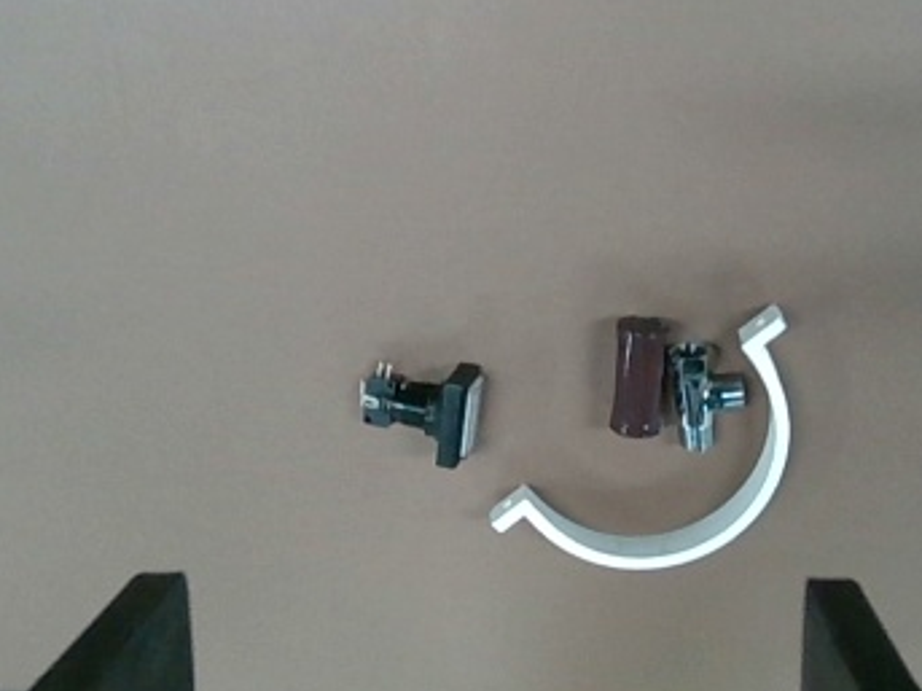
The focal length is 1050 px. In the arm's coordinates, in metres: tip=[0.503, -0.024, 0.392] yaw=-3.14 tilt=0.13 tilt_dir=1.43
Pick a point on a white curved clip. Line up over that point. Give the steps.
White curved clip: pixel (710, 533)
Spot straight below the gripper: (556, 196)
Offset right in the image ~ 0.083 m
Offset up in the image ~ -0.190 m
Image right, in the arm's axes = (cos(yaw), sin(yaw)) = (cos(-3.14), sin(-3.14)) = (-1.000, -0.002)
Image up, in the arm's axes = (-sin(yaw), cos(yaw)) = (0.002, -1.000)
Move = offset right * image right + offset up * image up = 0.083 * (-1.000, -0.002) + (-0.190) * (0.002, -1.000) = (-0.083, 0.190) m
Target = tip + move = (0.503, -0.024) + (-0.083, 0.190) = (0.420, 0.166) m
Length of the move = sqrt((-0.083)**2 + 0.190**2) = 0.207 m
Lined up to begin with (within 0.02 m)? 0.207 >= 0.02, so no
